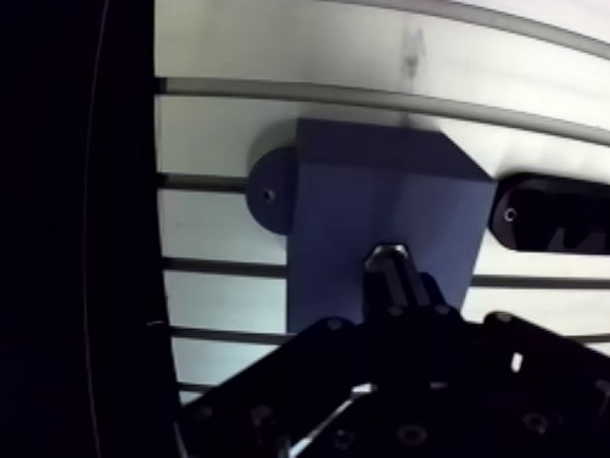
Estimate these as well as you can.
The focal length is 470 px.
Distance of the blue block at 385,201 from the lens? Answer: 16.6 centimeters
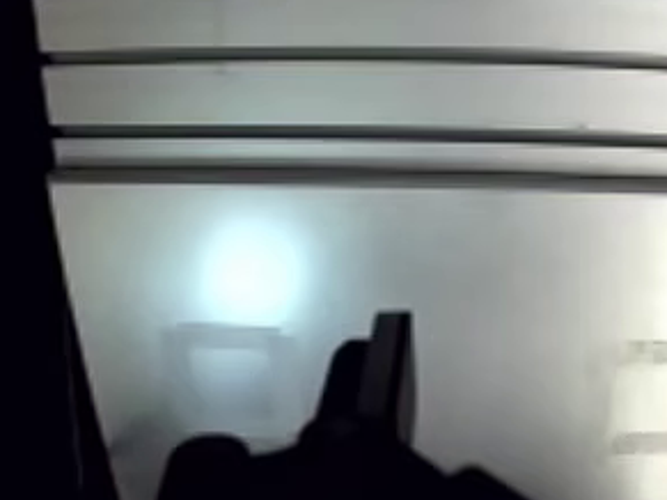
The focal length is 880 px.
Distance of point 379,150 from the lens? Answer: 54.3 centimeters
